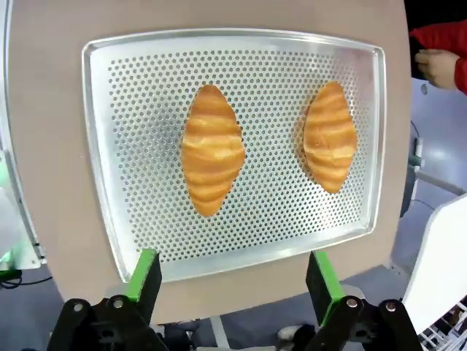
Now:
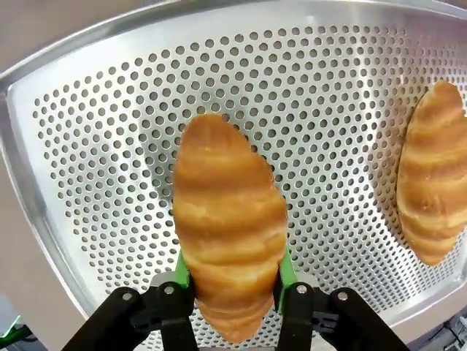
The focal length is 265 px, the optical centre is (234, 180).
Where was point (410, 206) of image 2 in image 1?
[309, 146]
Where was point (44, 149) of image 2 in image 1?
[110, 89]
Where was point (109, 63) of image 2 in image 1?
[161, 52]
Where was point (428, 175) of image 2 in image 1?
[318, 127]
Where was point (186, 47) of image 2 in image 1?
[201, 52]
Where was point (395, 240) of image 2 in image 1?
[306, 175]
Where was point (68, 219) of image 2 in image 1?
[114, 133]
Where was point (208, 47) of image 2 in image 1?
[212, 54]
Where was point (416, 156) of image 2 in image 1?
[312, 118]
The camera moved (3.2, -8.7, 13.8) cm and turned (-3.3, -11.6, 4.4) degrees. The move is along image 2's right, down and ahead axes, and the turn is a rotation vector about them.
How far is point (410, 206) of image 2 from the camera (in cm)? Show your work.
Match in image 1: (309, 146)
Lens distortion: too large to triangulate
Depth by eye ≈ 15.0 cm
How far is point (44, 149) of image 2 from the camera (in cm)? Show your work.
Match in image 1: (110, 89)
Lens distortion: too large to triangulate
Depth by eye ≈ 13.8 cm
